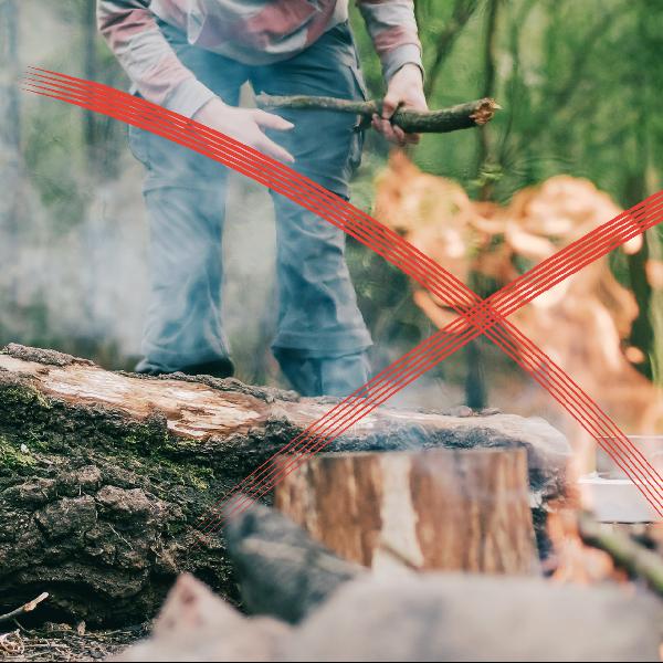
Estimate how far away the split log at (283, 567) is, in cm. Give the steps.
Endpoints: (223, 507), (340, 587)
True size ≈ 30.2 cm
Apparent size = √((340 − 223)² + (587 − 507)²) = 142 px
Focal length ≈ 780 px
Distance from the camera = focal length × true size ÷ apparent size = 780 × 30.2 ÷ 142 = 165.9 cm
